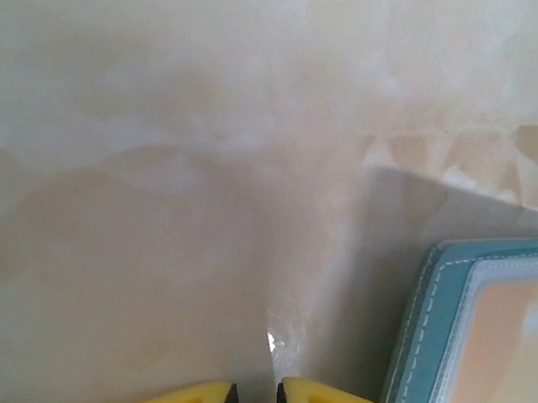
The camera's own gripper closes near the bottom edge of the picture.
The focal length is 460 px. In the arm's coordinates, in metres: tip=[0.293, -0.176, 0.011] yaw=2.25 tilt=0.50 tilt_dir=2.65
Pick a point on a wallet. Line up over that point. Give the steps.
Wallet: at (513, 355)
Going straight down, the gripper lands at: (256, 398)
Offset right in the picture ≈ 0.060 m
Offset up in the picture ≈ 0.002 m
Picture right, in the arm's axes = (cos(yaw), sin(yaw)) = (cos(2.25), sin(2.25)) = (-0.628, 0.778)
Picture up, in the arm's axes = (-sin(yaw), cos(yaw)) = (-0.778, -0.628)
Move = offset right × picture right + offset up × picture up = 0.060 × (-0.628, 0.778) + 0.002 × (-0.778, -0.628) = (-0.039, 0.045) m
New position = tip + move = (0.293, -0.176) + (-0.039, 0.045) = (0.254, -0.131) m
Length of the move = √((-0.039)² + 0.045²) = 0.060 m
Lined up before moving (within 0.02 m)? 0.060 ≥ 0.02, so no
